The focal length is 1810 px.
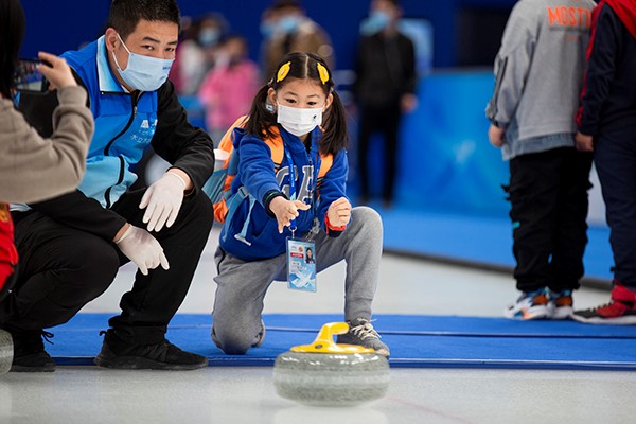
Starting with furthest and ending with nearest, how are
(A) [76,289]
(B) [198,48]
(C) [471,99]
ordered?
(B) [198,48]
(C) [471,99]
(A) [76,289]

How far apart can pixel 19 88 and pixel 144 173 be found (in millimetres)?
9118

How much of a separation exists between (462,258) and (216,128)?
26.6 ft

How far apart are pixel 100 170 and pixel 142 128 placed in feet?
0.67

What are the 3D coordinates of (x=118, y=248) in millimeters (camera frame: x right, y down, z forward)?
(-554, 101, 5028)

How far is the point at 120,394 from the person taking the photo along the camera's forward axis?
14.9ft

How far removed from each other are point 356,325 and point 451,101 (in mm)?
11352

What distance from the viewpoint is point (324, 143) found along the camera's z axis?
571cm

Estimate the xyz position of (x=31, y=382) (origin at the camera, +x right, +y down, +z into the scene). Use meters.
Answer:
(-0.75, 0.45, 4.76)

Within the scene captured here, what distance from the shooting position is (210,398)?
452cm

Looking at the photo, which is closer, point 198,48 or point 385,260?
point 385,260

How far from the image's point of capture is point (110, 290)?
844 cm

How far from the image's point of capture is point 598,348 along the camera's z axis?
20.4ft

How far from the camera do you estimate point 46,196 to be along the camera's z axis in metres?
3.87

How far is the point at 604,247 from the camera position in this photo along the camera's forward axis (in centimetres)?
1121

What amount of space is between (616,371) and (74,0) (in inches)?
751

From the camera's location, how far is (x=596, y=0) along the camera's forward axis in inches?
338

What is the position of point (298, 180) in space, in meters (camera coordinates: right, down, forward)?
(-0.06, -0.10, 5.65)

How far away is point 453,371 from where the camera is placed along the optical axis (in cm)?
540

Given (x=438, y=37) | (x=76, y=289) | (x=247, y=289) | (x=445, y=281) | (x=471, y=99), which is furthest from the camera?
(x=438, y=37)

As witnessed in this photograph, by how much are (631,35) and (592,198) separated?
5.44m

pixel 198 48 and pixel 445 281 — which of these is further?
pixel 198 48

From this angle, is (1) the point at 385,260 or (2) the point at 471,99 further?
(2) the point at 471,99
